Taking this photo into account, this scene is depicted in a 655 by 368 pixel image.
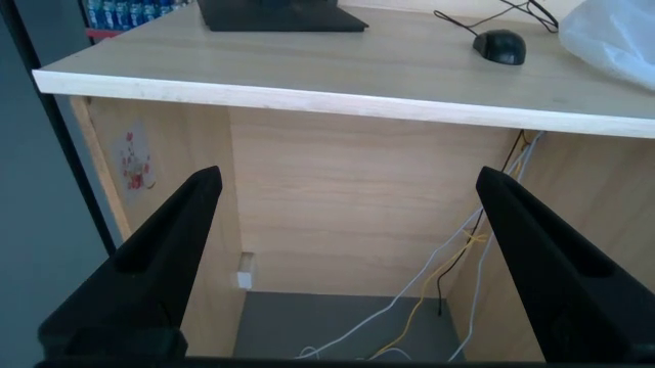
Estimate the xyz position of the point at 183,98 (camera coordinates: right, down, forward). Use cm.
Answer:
(-10.8, -7.3, 25.9)

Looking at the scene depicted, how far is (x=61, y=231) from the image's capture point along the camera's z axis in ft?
4.509

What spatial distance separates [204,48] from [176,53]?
36 millimetres

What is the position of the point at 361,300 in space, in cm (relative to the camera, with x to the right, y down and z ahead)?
(13.9, 38.2, 118.1)

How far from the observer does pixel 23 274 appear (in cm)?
127.0

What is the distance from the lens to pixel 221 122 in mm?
712

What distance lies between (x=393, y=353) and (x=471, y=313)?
11.07 inches

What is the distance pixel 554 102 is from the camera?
0.299m

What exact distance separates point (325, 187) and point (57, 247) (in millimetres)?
1183

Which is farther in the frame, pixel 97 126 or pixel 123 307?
pixel 97 126

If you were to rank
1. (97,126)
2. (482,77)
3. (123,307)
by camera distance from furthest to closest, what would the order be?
1. (482,77)
2. (97,126)
3. (123,307)

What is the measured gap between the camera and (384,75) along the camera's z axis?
1.046ft

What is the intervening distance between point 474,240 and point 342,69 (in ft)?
2.856

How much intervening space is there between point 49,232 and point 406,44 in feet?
5.148

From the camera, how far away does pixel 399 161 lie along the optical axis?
869 millimetres

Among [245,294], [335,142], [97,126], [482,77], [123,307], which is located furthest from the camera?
[245,294]

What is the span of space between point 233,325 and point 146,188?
29.15 inches

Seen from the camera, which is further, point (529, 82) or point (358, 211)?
point (358, 211)

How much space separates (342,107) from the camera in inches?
10.43

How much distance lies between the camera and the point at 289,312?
3.741 ft

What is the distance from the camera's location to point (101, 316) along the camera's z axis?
6.8 cm

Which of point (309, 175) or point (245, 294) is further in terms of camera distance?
point (245, 294)

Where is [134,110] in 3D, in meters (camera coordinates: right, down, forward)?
(-0.208, -0.090, 0.370)
